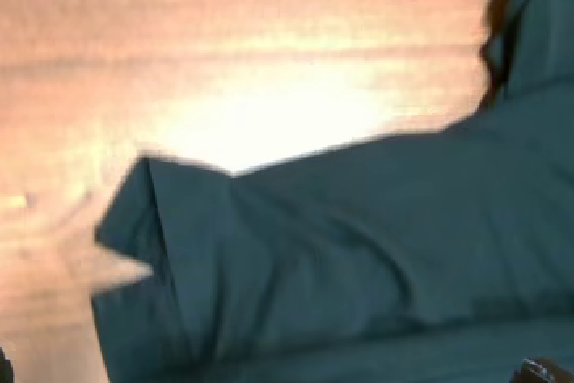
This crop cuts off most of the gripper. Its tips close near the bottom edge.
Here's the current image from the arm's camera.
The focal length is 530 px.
Query: whats the distance gripper tips -> the fabric at (550,231)
Result: 34.9 cm.
